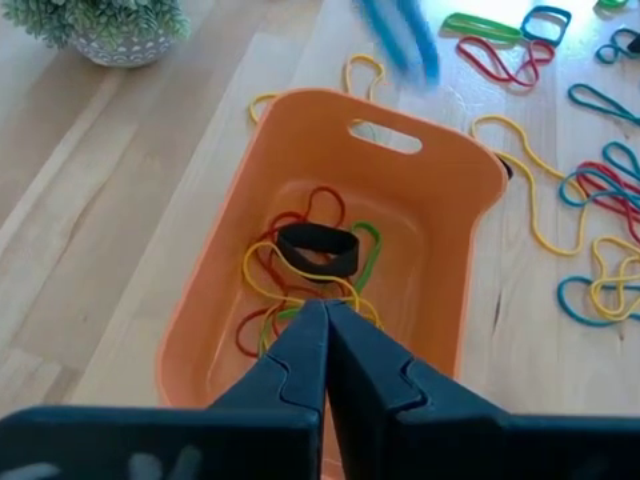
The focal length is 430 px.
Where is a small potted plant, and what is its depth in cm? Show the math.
Pixel: (123, 32)
Edges: (28, 33), (188, 33)
Size in the image = 188 - 28 = 160 px
Physical size ~ 10.5 cm
Distance = focal length * physical size / size in the image = 430 * 10.5 / 160 = 28.2 cm
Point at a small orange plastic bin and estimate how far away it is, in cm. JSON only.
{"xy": [422, 194], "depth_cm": 29.5}
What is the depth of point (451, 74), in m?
0.394
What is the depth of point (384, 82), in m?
0.380
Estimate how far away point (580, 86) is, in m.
0.405
